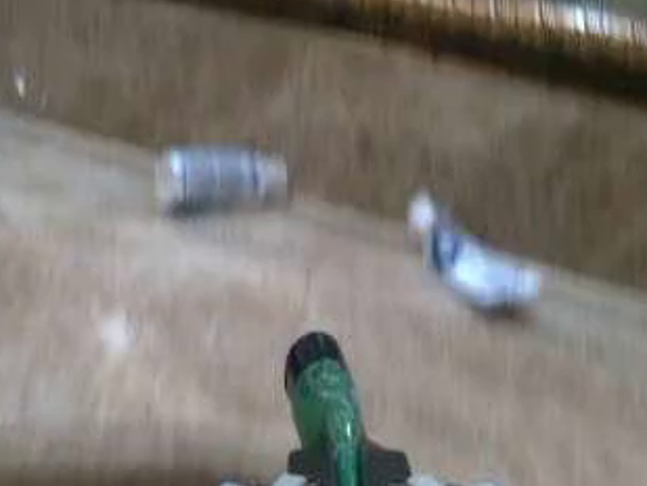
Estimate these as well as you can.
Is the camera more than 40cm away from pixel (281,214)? yes
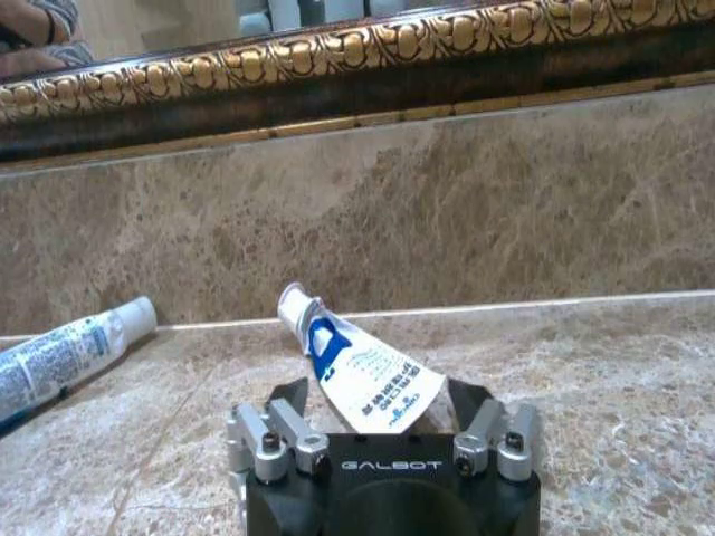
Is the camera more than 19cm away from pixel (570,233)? yes
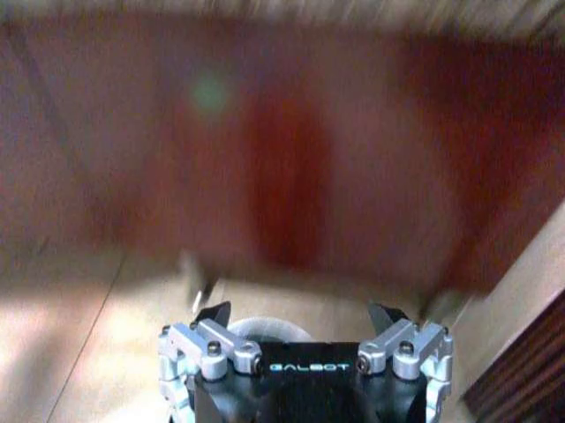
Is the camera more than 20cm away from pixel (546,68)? yes
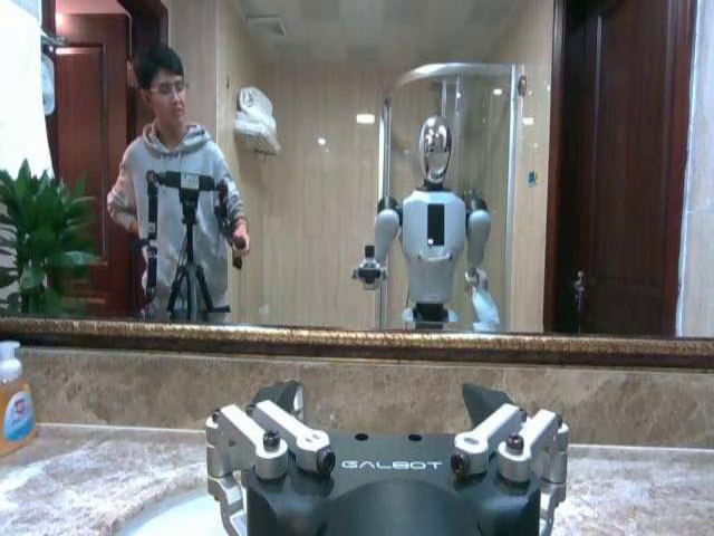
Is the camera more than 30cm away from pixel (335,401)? yes
